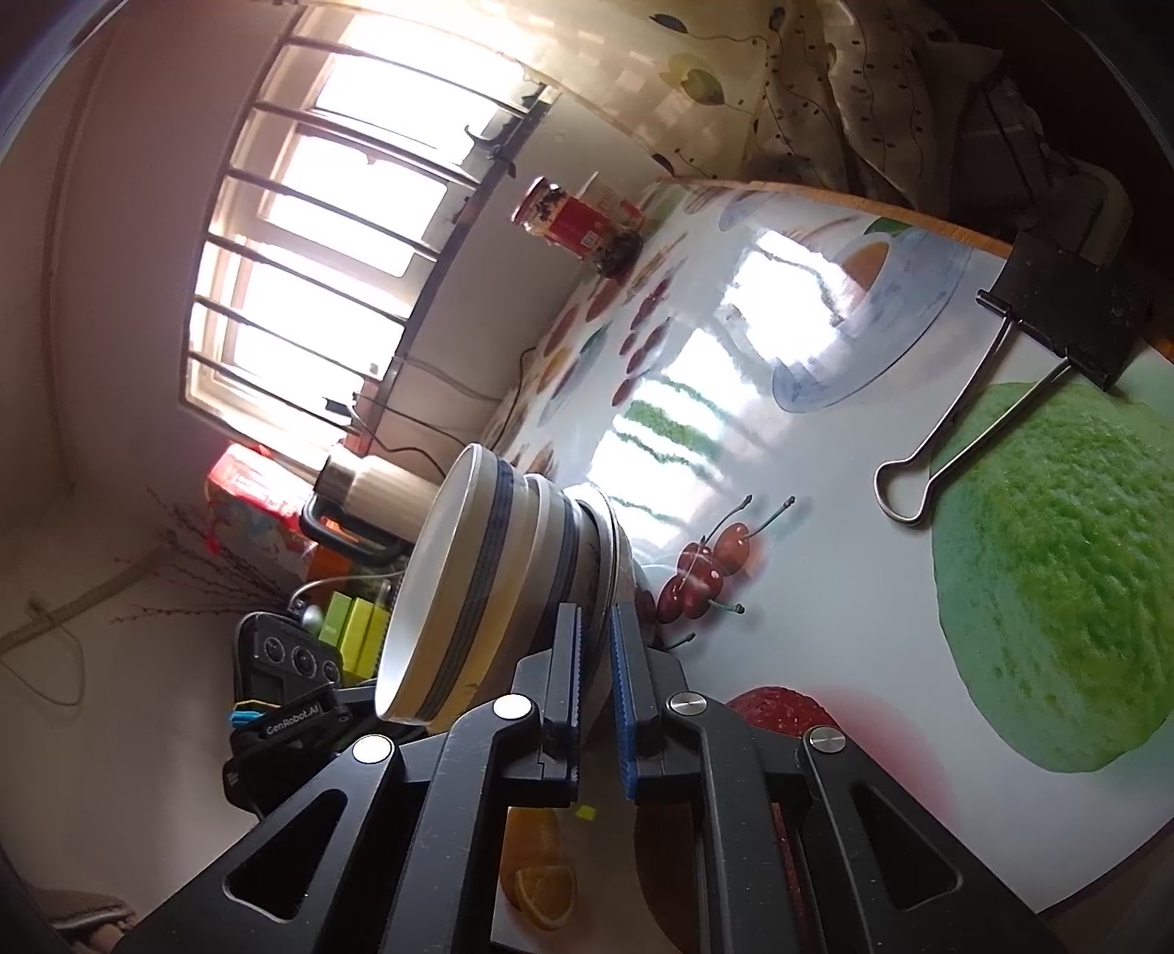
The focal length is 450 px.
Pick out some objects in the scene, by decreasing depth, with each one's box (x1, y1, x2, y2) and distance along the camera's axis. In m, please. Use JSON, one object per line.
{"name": "white electric kettle", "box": [300, 443, 439, 567], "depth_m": 0.649}
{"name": "red glass jar", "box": [511, 177, 642, 276], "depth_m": 0.398}

